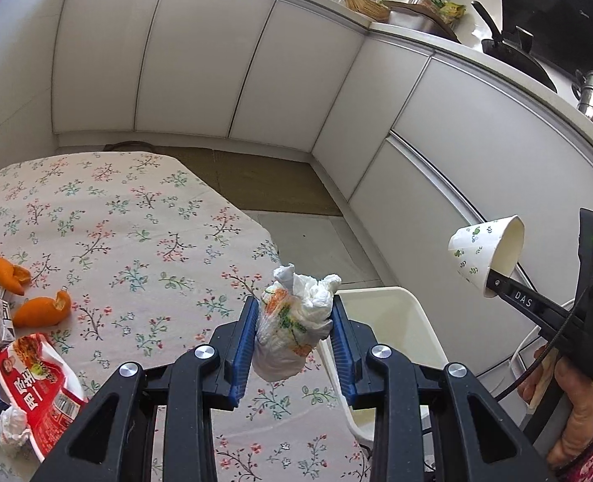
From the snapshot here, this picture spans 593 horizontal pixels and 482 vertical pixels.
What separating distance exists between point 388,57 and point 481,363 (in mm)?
995

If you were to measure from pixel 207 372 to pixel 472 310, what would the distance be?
64.2 cm

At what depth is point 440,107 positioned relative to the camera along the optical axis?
22.17 inches

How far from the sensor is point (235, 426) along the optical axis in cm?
19.9

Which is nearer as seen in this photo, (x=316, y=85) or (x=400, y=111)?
(x=400, y=111)

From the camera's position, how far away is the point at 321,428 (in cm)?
22.2

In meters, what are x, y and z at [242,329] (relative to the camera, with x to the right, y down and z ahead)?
(-0.020, 0.033, 0.089)

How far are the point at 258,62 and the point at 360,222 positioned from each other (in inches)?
27.88

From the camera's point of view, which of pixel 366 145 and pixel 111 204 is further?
pixel 366 145

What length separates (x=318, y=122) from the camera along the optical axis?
1063mm

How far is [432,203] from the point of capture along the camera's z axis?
0.619m

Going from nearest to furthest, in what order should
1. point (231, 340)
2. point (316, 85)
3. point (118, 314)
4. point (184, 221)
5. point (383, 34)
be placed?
point (231, 340)
point (118, 314)
point (184, 221)
point (383, 34)
point (316, 85)

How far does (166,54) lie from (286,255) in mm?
823

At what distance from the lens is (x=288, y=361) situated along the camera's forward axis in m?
0.104

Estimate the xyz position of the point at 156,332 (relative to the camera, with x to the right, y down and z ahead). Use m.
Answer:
(-0.151, 0.099, 0.236)

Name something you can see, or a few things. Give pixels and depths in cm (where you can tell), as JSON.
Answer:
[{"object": "red packet", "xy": [41, 386]}, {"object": "brown mat", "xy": [270, 182], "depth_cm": 101.6}, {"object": "crumpled printed tissue wad", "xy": [295, 327], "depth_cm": 10.2}, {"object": "floral tablecloth table", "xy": [129, 227], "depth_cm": 30.9}, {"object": "white bin", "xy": [403, 302], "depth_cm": 43.5}]

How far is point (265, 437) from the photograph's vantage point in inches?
7.86

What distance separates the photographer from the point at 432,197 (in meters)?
0.619
